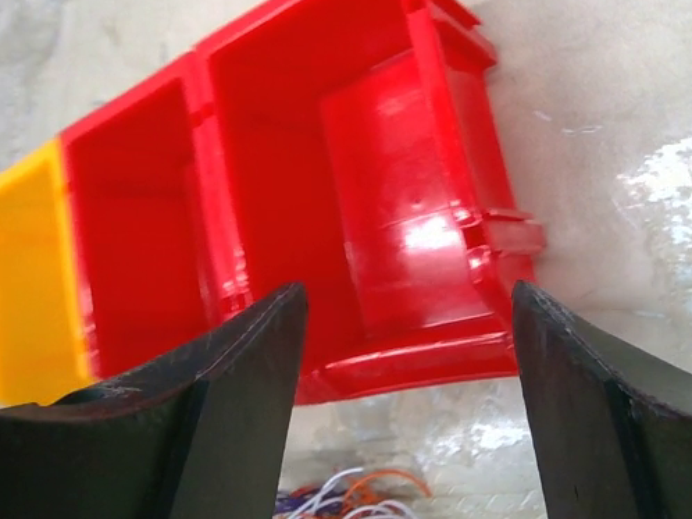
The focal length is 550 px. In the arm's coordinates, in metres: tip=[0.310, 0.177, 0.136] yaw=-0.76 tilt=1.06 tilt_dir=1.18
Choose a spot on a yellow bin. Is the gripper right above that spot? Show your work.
Yellow bin: at (15, 213)
Spot straight below the gripper: (477, 290)
Error right in the picture ≈ -0.362 m
Error up in the picture ≈ 0.045 m
Picture right, in the arm's axes = (cos(yaw), sin(yaw)) = (cos(-0.76), sin(-0.76)) = (0.725, -0.689)
Picture up, in the arm's axes = (-sin(yaw), cos(yaw)) = (0.689, 0.725)
Move = error right × picture right + error up × picture up = -0.362 × (0.725, -0.689) + 0.045 × (0.689, 0.725) = (-0.231, 0.282) m
New position = tip + move = (0.310, 0.177) + (-0.231, 0.282) = (0.079, 0.459) m
Distance to move = √((-0.231)² + 0.282²) = 0.365 m
Lined up (within 0.02 m)? 0.365 ≥ 0.02, so no
